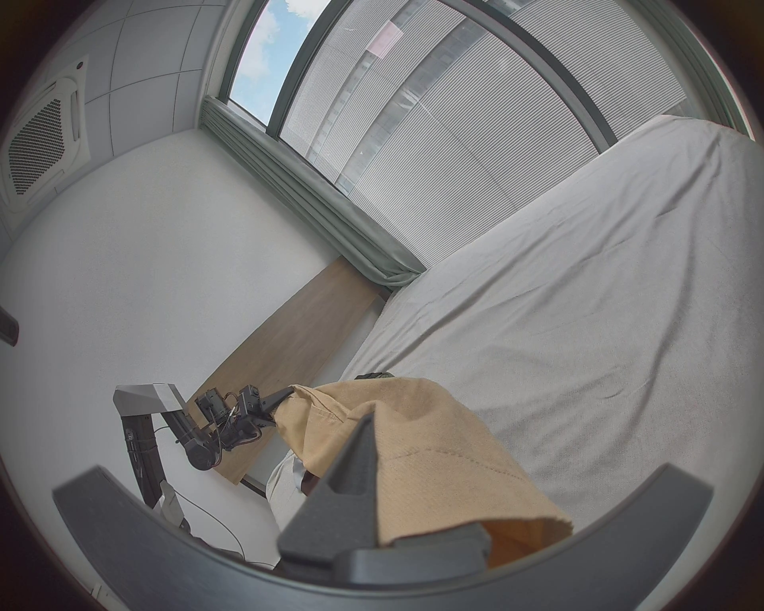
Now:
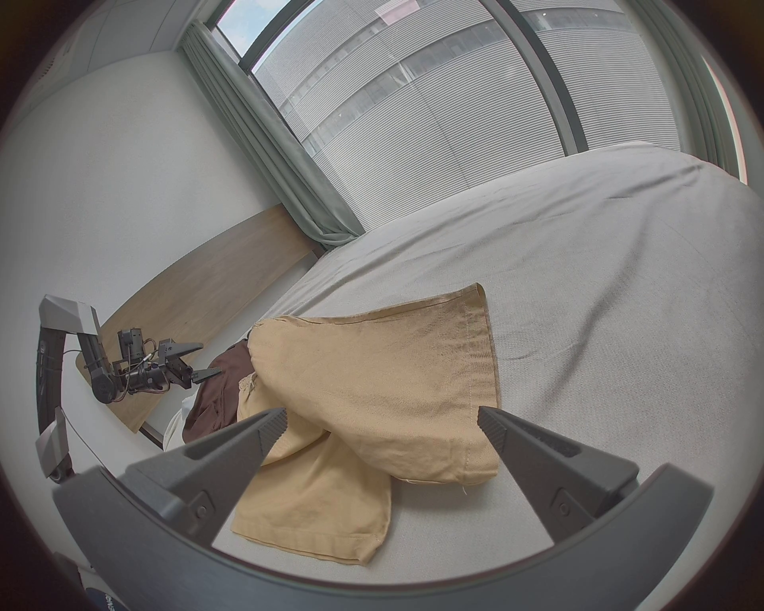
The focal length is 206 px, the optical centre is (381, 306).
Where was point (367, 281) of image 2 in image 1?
[457, 329]
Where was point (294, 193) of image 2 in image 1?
[353, 245]
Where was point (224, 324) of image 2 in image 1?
[313, 377]
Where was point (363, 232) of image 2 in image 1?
[424, 268]
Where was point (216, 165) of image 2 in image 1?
[274, 231]
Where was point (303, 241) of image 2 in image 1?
[369, 287]
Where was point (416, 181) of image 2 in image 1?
[465, 210]
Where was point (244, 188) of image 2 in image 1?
[305, 248]
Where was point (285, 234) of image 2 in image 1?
[352, 283]
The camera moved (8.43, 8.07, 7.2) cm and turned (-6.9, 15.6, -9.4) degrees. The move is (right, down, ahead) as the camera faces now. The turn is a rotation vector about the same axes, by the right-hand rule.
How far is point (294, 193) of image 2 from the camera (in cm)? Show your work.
Same point in image 1: (353, 245)
Lens distortion: too large to triangulate
Depth ≈ 113.4 cm
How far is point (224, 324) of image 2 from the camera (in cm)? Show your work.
Same point in image 1: (313, 377)
Lens distortion: too large to triangulate
Depth ≈ 82.5 cm
